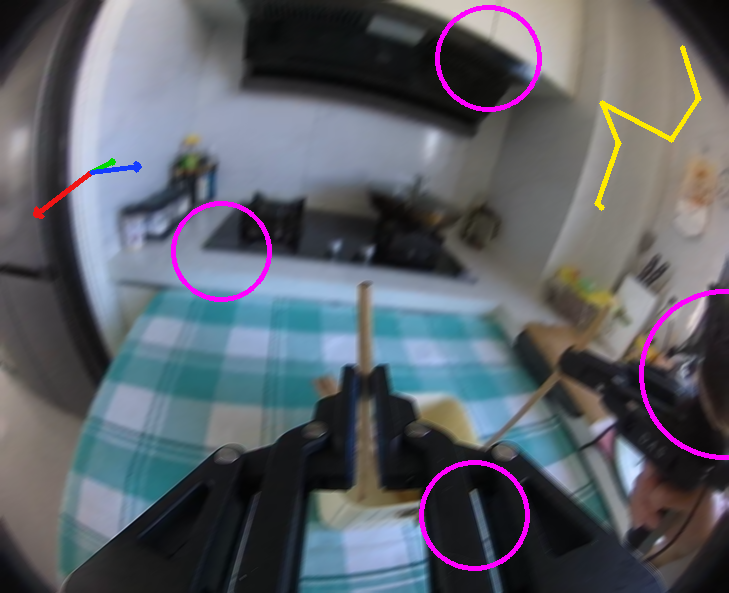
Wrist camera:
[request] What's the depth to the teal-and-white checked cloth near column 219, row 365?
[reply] around 16.2 inches
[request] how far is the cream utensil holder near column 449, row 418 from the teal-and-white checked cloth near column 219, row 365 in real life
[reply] around 14.0 inches
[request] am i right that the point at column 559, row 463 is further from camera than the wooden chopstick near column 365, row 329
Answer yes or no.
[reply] yes
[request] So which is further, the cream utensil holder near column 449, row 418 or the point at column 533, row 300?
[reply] the point at column 533, row 300
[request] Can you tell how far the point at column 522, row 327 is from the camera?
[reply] around 24.5 inches
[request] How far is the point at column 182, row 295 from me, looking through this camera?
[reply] around 20.3 inches
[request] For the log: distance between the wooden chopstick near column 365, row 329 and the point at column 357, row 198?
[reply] around 40.0 inches
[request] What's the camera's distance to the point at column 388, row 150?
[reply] around 38.6 inches
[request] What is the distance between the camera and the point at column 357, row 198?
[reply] around 42.2 inches
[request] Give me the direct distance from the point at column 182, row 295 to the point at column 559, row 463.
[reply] around 32.6 inches
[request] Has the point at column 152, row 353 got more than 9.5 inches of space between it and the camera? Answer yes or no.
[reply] yes
